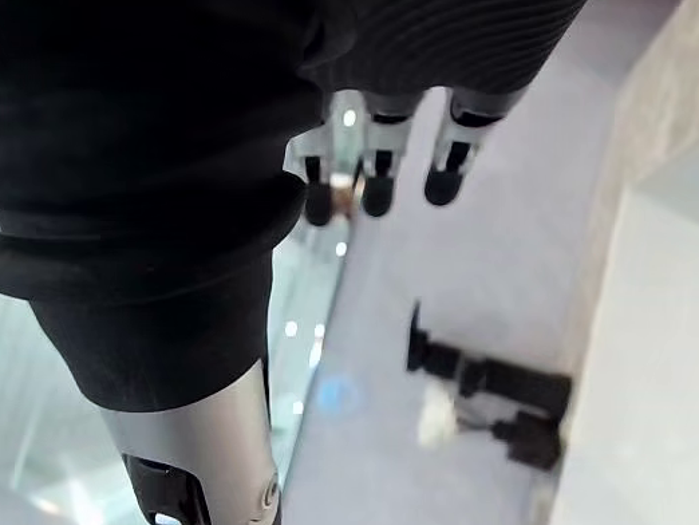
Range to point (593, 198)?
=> Around 0.488 m.
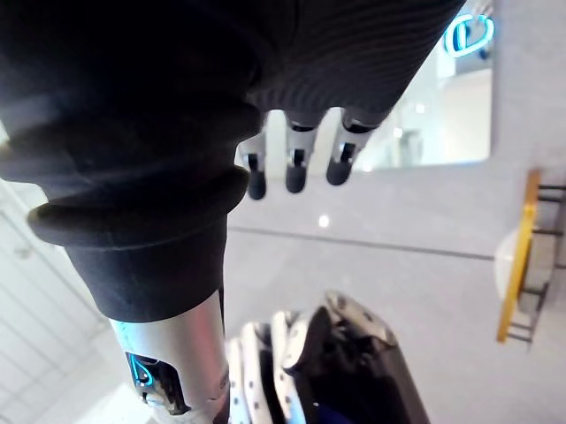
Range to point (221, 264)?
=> Around 0.094 m.
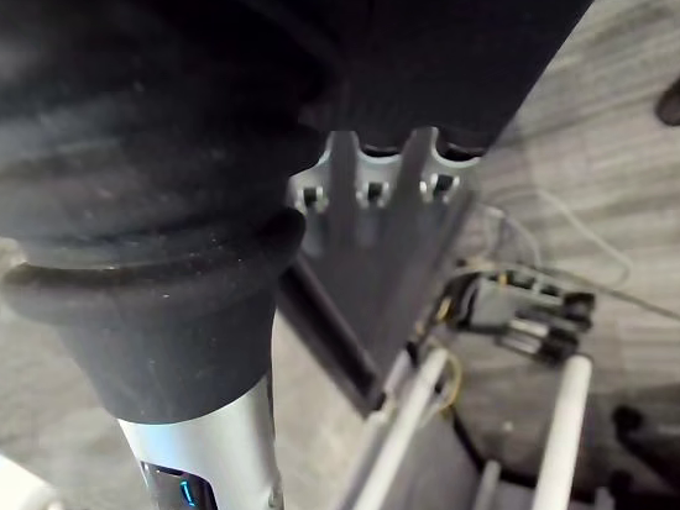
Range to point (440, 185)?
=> Around 0.147 m.
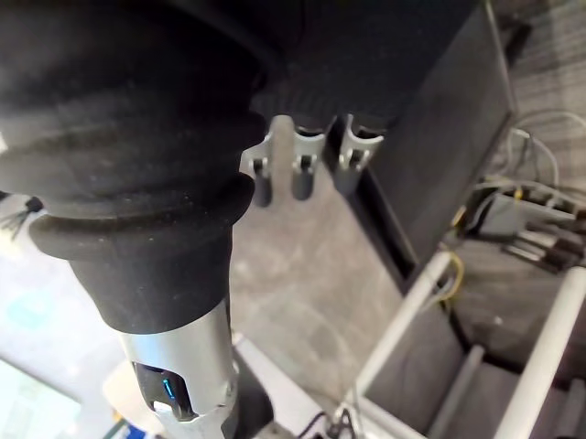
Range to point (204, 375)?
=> Around 0.091 m.
